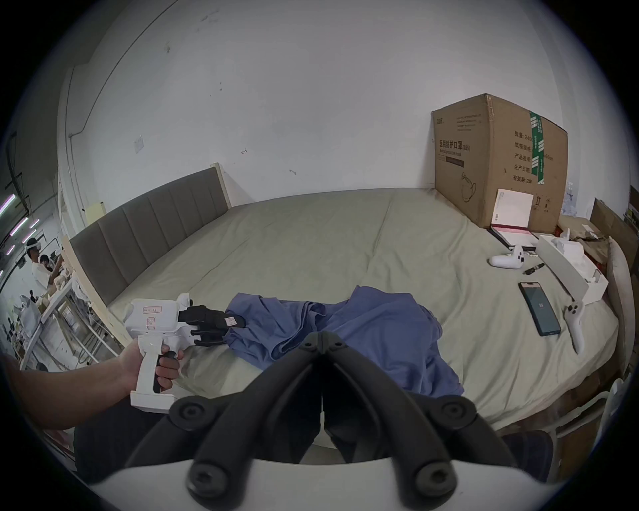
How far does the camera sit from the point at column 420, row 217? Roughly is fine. ~655 mm
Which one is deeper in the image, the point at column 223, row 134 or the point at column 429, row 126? the point at column 223, row 134
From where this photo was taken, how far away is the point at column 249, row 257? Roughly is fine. ~592 mm
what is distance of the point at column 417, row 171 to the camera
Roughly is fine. ~1008 mm
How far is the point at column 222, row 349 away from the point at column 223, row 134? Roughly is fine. ~1423 mm
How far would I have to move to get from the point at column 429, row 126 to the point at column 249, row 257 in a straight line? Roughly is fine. ~1214 mm
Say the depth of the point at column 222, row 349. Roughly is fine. ~303 mm
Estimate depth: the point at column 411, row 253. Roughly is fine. ~472 mm
